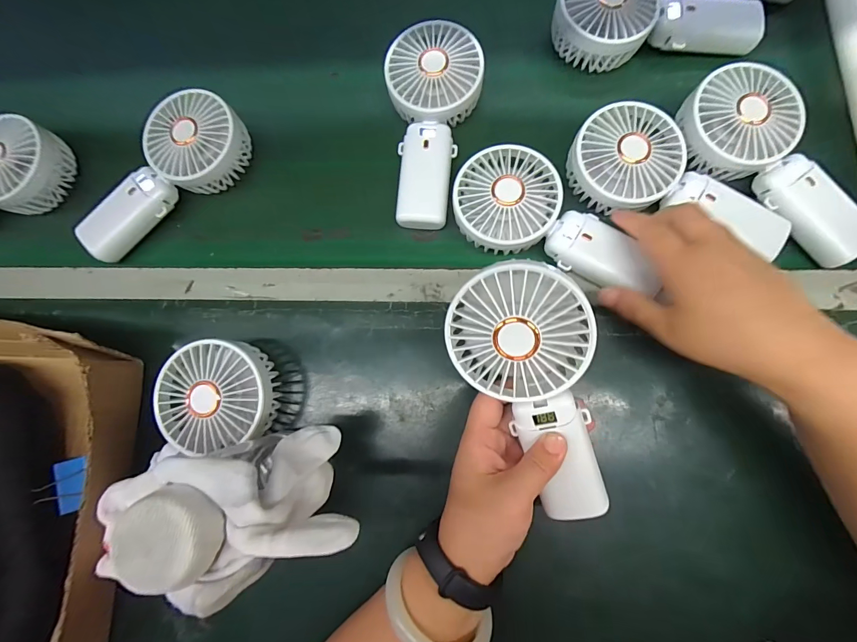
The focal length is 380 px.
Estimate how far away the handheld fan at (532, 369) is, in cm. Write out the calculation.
Edge pixels: (532, 260), (550, 518)
Physical size ≈ 16.7 cm
Size in pixels = √((550 − 532)² + (518 − 260)²) = 259 px
Distance from the camera = focal length × physical size ÷ size in pixels = 380 × 16.7 ÷ 259 = 24.5 cm
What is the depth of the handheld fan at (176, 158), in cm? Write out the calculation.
Edge pixels: (75, 236), (237, 114)
Physical size ≈ 19.5 cm
Size in pixels = √((237 − 75)² + (236 − 114)²) = 203 px
Distance from the camera = focal length × physical size ÷ size in pixels = 380 × 19.5 ÷ 203 = 36.5 cm
